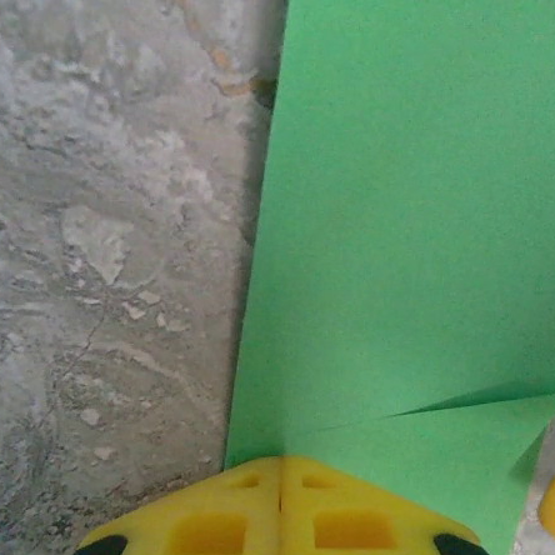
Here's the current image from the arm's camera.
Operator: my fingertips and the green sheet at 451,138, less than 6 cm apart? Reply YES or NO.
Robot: NO.
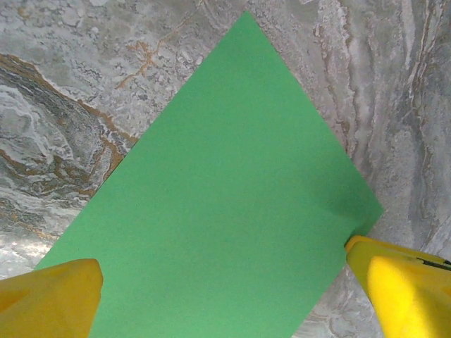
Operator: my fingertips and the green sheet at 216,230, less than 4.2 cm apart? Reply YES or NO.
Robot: NO.
